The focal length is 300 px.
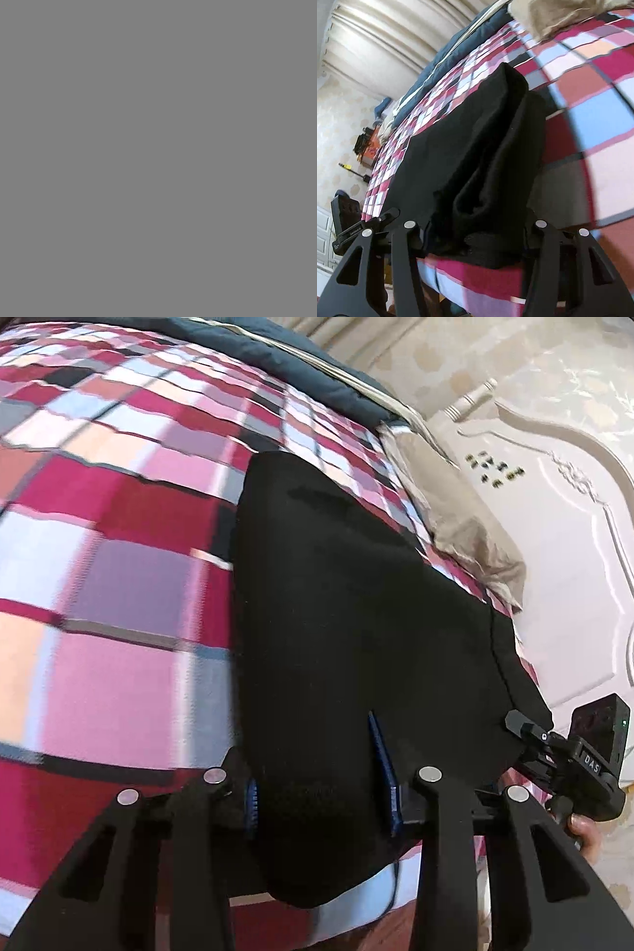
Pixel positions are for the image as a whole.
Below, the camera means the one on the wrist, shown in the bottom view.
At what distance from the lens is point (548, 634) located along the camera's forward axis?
608 mm

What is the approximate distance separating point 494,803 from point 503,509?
3.325ft

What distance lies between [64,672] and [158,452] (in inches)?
7.48

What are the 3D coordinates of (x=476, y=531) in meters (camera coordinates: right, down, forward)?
(0.310, -0.203, 0.502)

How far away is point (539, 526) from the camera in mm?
666

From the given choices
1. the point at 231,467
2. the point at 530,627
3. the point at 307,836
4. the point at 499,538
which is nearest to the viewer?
the point at 307,836

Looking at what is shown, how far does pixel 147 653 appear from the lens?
0.401 ft

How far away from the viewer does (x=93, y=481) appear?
13.6 centimetres

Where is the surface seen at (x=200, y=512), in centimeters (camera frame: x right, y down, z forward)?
(-8.0, -8.5, 18.5)

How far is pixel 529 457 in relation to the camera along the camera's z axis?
0.703m

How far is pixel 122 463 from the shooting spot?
0.518 ft

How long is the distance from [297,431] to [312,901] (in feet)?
1.726

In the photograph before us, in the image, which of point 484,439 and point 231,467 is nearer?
point 231,467

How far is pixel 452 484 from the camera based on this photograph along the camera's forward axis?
536 mm

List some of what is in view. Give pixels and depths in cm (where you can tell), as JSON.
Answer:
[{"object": "black pants", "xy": [346, 619]}, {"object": "dark blue quilt", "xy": [283, 361]}, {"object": "plaid bedspread", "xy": [77, 619], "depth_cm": 10.5}]

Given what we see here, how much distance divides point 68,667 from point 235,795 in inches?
3.60

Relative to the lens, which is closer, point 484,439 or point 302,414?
point 302,414

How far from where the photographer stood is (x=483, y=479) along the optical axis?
0.858 m
